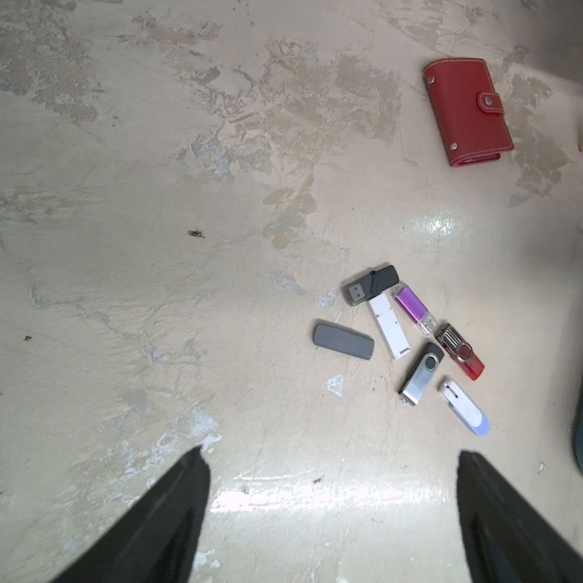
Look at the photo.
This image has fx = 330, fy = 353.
Q1. How far to the left or right of where the gripper is pointing is the usb flash drive at x=381, y=308?
A) right: 38 millimeters
B) left: 38 millimeters
A1. A

Q2. How much further along its pointing direction must the tool tip go to reach the level of the usb flash drive at x=381, y=308?
A) 317 millimeters
B) 194 millimeters
A2. B

